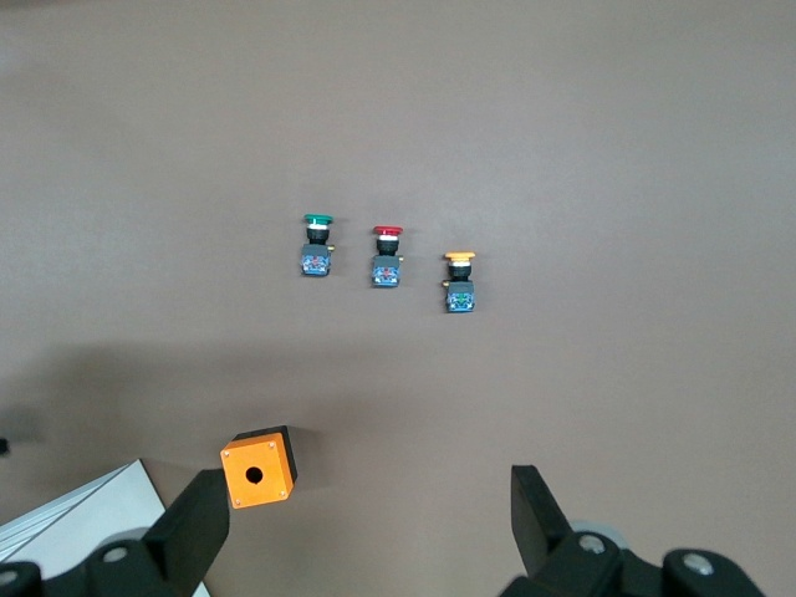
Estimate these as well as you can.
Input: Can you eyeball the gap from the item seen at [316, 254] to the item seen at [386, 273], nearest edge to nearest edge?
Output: about 5.3 centimeters
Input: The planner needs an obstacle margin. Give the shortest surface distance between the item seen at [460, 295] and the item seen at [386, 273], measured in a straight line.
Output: about 5.7 centimeters
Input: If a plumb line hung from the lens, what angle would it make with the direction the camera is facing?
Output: about 4 degrees
